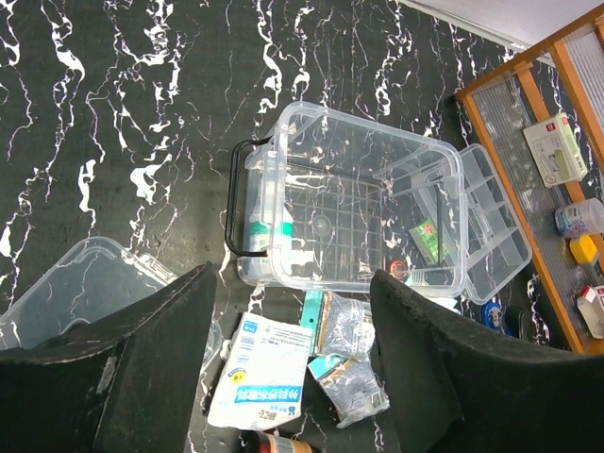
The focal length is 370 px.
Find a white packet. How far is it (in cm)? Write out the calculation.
Pixel: (259, 391)
Edges: (250, 429), (278, 322)
Apparent span = √((278 − 250)² + (429 − 322)²) = 111 px
Physical span ≈ 10.9 cm
Distance = focal length × physical span / apparent span = 370 × 10.9 / 111 = 36.3 cm
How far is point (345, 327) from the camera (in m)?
0.435
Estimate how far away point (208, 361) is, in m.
0.376
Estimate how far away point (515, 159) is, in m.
0.626
